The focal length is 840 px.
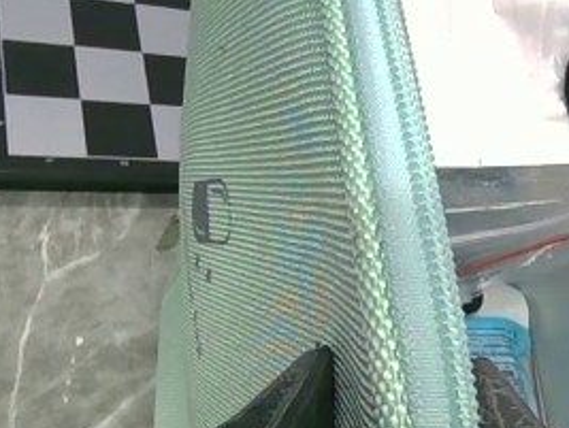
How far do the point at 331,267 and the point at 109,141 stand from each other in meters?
0.34

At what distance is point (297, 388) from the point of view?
12.2 centimetres

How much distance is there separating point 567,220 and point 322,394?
79 mm

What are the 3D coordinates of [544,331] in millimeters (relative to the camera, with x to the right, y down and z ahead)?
(154, 69, 476)

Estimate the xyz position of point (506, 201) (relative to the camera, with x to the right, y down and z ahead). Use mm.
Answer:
(47, -3, 173)

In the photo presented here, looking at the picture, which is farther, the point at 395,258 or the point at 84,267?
the point at 84,267

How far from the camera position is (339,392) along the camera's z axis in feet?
0.43

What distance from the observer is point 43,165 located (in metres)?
0.44

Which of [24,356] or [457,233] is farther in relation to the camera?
[24,356]

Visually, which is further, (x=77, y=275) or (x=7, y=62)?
(x=7, y=62)

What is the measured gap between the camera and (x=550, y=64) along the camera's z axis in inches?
6.80

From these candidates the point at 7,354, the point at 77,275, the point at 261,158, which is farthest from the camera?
the point at 77,275

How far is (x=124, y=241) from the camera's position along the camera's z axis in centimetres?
44.9

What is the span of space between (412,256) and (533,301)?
0.40 meters

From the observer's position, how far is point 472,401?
0.370ft

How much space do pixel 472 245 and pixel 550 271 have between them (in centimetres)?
32.4

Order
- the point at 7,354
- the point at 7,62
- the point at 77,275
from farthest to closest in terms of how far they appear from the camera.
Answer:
the point at 7,62
the point at 77,275
the point at 7,354

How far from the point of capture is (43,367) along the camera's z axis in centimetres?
40.2

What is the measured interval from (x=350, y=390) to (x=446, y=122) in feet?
0.22

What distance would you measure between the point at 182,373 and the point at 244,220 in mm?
238

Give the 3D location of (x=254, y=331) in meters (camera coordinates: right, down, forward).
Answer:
(-0.006, 0.024, 0.176)

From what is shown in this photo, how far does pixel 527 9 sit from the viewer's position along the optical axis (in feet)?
0.57

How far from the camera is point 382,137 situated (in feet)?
0.41
